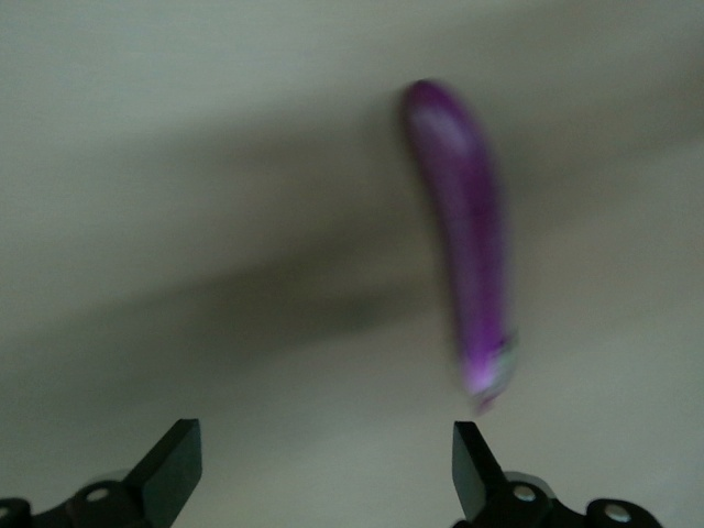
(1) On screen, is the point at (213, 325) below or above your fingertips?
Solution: above
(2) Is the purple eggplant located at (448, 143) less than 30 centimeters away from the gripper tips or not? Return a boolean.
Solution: true
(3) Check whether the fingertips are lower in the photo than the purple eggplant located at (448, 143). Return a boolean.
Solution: true
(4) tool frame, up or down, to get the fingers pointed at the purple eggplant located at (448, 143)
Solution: up
